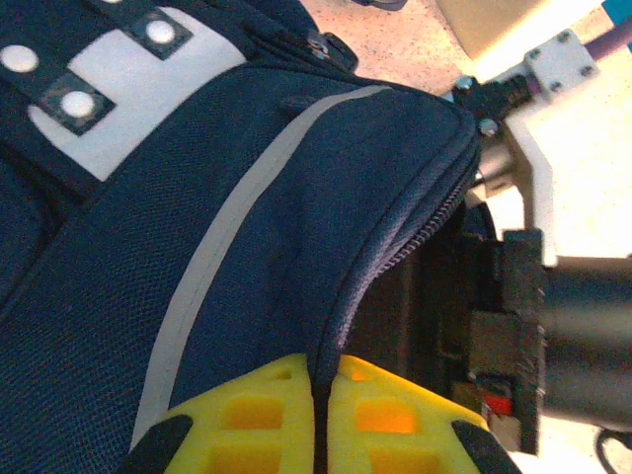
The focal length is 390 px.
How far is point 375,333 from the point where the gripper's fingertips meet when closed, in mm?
47

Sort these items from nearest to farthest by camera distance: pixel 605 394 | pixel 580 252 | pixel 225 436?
pixel 225 436
pixel 605 394
pixel 580 252

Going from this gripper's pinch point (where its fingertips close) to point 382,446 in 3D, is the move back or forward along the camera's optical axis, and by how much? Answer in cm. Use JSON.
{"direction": "back", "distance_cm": 3.5}

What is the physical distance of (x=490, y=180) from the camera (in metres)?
0.138

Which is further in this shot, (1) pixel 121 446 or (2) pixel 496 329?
(1) pixel 121 446

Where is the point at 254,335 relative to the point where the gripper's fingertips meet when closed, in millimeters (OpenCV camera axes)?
(-19, -5, 20)

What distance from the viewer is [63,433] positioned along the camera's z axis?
133 millimetres

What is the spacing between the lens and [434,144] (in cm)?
9.0

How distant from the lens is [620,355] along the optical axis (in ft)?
0.355

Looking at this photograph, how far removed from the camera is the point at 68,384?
136mm

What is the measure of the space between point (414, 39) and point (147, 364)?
0.357 meters

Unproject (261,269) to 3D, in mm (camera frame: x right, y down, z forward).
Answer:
(-17, 10, 117)

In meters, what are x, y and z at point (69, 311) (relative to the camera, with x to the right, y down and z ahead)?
(-0.093, 0.028, 0.144)

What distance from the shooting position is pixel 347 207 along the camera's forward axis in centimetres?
9.4

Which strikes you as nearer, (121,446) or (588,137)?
(121,446)

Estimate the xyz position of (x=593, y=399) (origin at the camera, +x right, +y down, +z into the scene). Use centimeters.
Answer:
(8.2, 4.8, 11.2)

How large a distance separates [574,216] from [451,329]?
0.328 m

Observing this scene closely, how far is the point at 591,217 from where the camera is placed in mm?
383

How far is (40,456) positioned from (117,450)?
1.26 inches

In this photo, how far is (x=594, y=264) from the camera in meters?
0.126

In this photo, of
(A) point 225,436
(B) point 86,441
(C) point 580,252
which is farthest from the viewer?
(C) point 580,252

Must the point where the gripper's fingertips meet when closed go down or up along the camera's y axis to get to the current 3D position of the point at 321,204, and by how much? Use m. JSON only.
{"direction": "up", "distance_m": 0.043}

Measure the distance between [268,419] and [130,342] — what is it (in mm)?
82

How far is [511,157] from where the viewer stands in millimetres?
132

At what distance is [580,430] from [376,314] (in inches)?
12.97

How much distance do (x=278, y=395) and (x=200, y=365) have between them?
57mm

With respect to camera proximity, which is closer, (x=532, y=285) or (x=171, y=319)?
(x=532, y=285)
